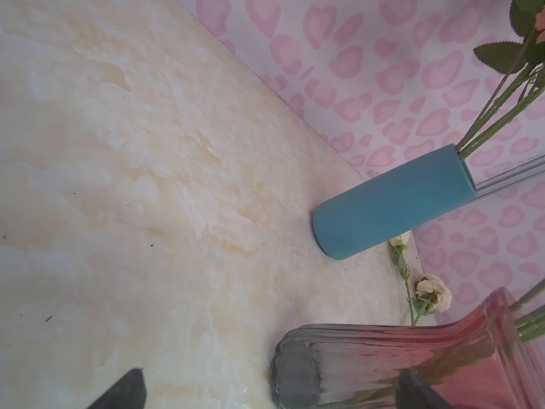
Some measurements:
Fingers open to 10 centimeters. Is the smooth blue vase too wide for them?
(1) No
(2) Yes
1

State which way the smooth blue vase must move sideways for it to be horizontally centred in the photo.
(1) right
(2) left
2

